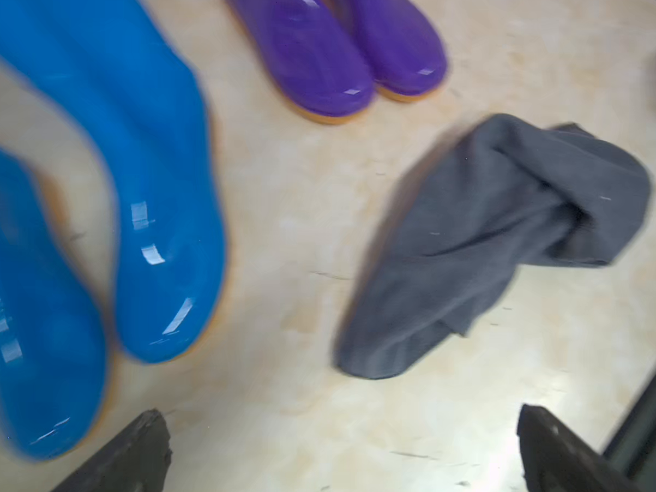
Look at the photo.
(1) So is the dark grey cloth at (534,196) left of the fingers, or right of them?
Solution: right
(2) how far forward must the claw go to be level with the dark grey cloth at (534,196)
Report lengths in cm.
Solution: 21 cm
